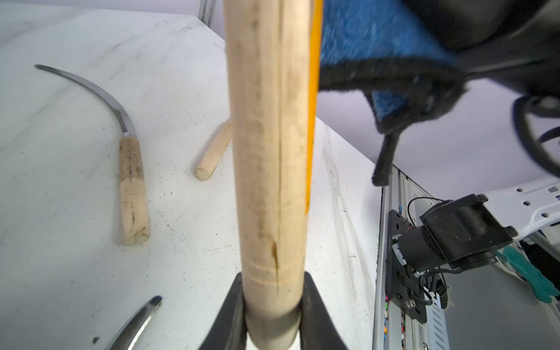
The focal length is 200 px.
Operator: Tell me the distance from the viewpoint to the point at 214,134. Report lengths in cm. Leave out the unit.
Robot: 34.3
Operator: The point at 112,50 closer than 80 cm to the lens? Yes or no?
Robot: Yes.
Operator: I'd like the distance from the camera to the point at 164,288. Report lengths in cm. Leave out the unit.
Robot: 19.1
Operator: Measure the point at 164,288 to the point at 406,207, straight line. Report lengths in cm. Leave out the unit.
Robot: 54.5
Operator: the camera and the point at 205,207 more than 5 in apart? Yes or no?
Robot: Yes.
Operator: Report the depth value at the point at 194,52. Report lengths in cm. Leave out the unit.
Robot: 46.7
